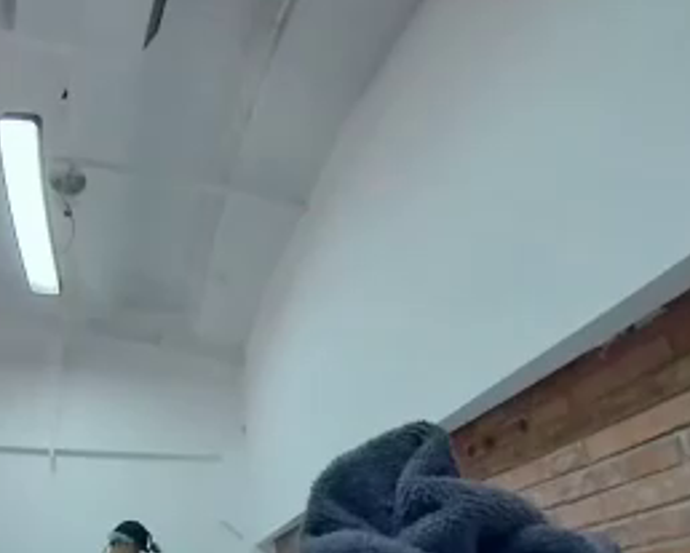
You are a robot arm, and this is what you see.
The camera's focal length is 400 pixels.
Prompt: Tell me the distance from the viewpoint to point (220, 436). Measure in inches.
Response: 120.4

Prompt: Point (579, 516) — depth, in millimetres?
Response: 587

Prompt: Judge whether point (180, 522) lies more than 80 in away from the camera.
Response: Yes

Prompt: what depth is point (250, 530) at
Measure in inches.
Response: 101.6

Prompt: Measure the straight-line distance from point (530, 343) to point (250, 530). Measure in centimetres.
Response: 277.0

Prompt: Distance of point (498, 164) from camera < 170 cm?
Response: Yes

